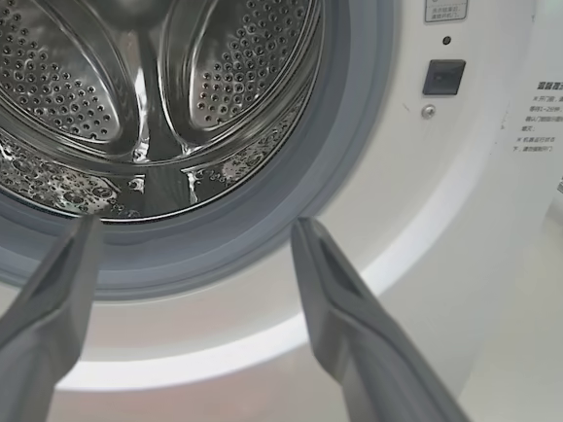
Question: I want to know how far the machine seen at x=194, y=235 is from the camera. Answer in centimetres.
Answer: Close to 31.4 centimetres.

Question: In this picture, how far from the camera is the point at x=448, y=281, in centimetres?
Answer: Maybe 35.5 centimetres.

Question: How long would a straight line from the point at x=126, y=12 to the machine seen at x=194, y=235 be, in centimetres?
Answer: That's roughly 35.5 centimetres.

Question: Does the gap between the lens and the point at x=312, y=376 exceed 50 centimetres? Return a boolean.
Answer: false

